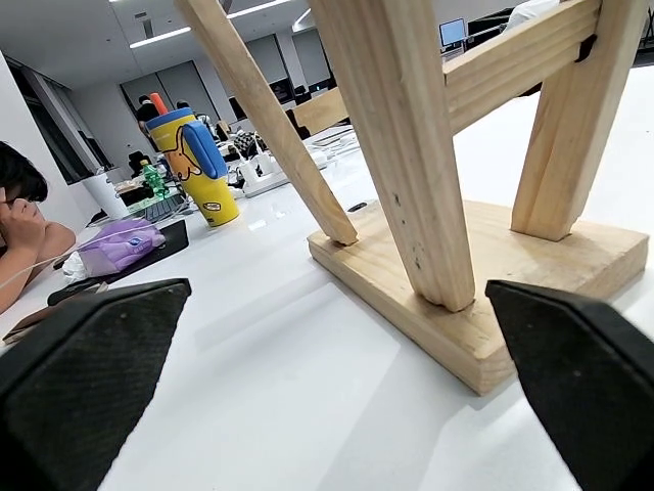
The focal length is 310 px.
- From this vantage point, how far off is pixel (445, 324), in cm?
- around 16.3 cm
- How far is pixel (292, 138) from pixel (384, 39), in cm?
- around 14.8 cm
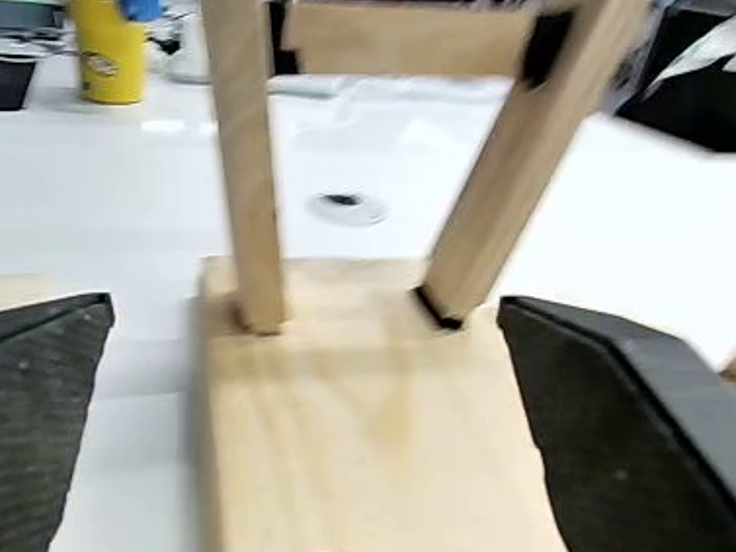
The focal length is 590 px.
- From this vantage point, how far off is pixel (432, 316), in cm?
- around 27.6 cm
- How far is pixel (559, 367) from pixel (432, 316), in cm?
- around 19.7 cm
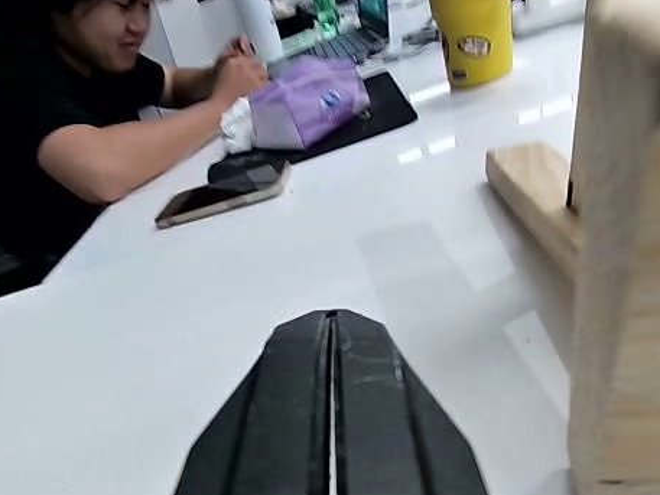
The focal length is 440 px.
- From this vantage point, how far off is pixel (288, 175), in cm?
- around 44.9 cm
- How far is pixel (491, 407) from pixel (288, 175), in cm?
- around 33.3 cm
